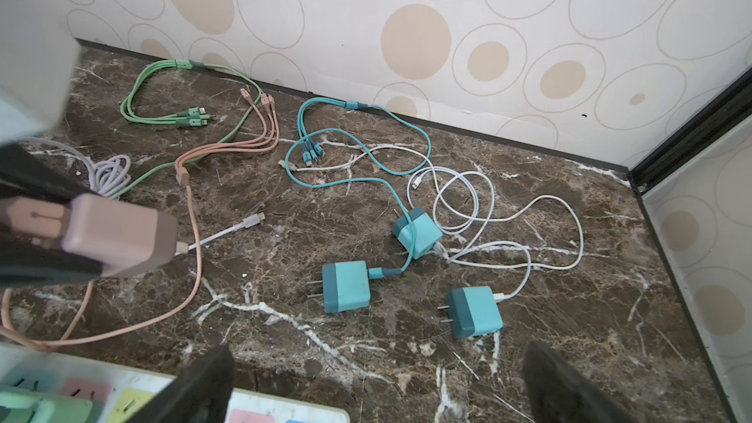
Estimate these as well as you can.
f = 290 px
[request] If this photo were mirrored horizontally, which would appear on the right, the teal socket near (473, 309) or the long white power strip?
[reply] The long white power strip
[request] Which of the teal socket or the long white power strip does not have the other one to its left, from the camera's view?
[reply] The long white power strip
